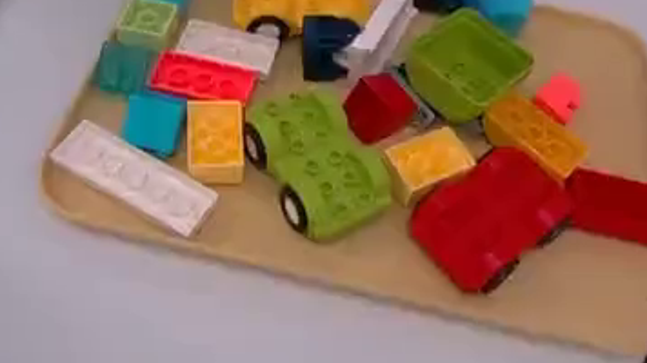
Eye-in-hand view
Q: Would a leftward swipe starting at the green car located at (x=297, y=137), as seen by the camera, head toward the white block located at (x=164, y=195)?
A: Yes.
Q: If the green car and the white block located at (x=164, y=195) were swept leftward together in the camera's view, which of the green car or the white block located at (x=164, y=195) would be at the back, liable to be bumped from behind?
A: The green car.
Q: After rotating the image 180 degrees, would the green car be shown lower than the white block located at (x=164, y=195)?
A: Yes.
